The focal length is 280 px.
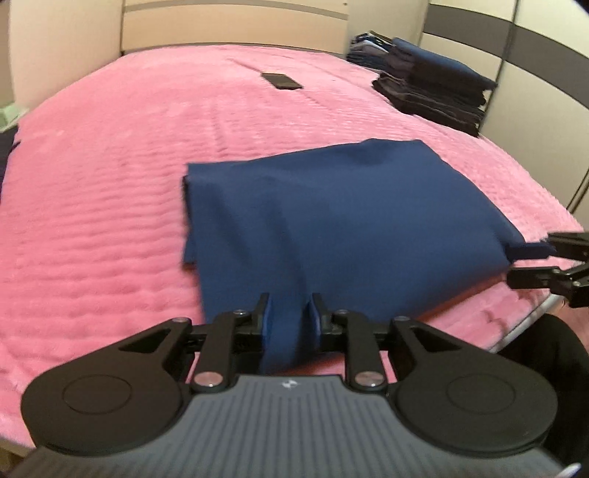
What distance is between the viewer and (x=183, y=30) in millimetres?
1304

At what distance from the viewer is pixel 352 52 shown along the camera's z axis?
65.79 inches

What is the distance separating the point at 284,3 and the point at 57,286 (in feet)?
6.71

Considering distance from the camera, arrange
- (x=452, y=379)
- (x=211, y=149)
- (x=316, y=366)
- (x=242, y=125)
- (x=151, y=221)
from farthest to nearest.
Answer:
1. (x=242, y=125)
2. (x=211, y=149)
3. (x=151, y=221)
4. (x=316, y=366)
5. (x=452, y=379)

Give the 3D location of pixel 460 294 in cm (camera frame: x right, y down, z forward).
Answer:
(15.5, 5.4, 21.1)

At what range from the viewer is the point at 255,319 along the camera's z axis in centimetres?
10.9

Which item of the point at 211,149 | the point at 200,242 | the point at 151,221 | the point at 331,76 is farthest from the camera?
the point at 331,76

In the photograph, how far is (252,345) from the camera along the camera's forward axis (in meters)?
0.10

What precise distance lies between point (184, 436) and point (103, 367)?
3.3 centimetres

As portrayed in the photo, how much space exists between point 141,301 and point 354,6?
229.0cm

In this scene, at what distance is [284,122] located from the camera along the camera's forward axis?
43.5cm

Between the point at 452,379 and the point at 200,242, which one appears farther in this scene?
the point at 200,242

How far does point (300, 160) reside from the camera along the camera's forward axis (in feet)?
0.92

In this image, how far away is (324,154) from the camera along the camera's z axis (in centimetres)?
29.3

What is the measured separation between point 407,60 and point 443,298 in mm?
732

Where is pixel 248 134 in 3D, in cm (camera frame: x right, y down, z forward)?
(-6.1, -14.9, 38.0)

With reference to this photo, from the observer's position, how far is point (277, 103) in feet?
1.69

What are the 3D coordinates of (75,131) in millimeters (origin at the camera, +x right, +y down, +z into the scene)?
(-381, -185, 348)

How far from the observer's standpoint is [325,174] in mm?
267

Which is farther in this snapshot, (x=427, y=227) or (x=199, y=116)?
(x=199, y=116)

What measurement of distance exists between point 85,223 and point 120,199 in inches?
1.80

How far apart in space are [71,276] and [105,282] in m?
0.04
